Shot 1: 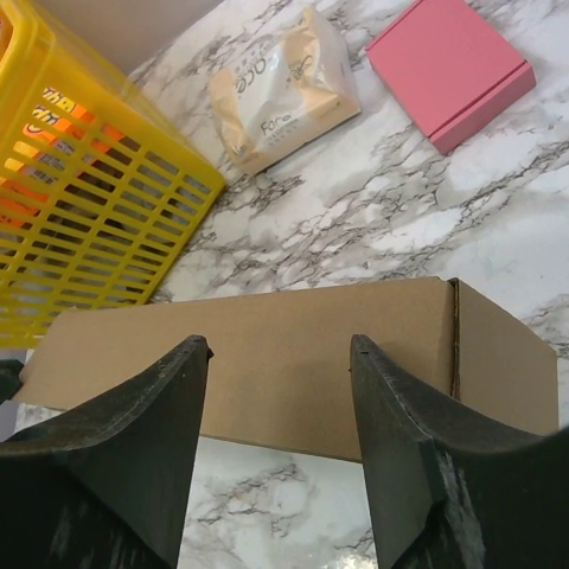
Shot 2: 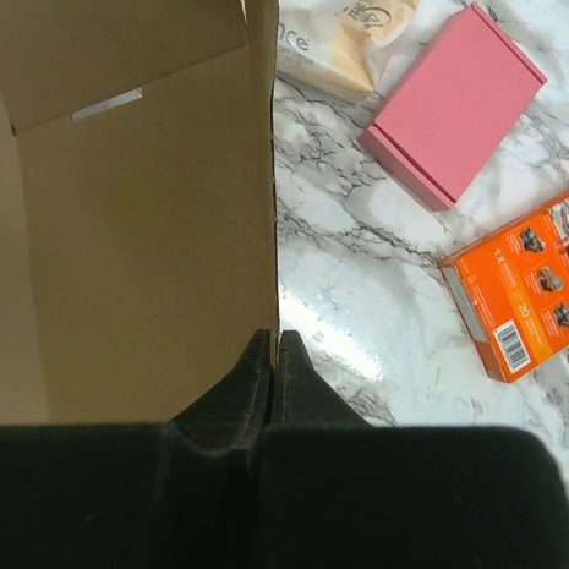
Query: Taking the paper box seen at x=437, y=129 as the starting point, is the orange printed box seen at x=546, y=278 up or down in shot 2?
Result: down
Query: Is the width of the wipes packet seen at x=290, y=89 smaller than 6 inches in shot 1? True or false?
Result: True.
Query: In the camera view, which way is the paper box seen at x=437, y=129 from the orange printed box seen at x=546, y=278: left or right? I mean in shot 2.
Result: left
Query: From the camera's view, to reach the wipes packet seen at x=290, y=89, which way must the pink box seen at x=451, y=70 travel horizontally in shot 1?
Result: left
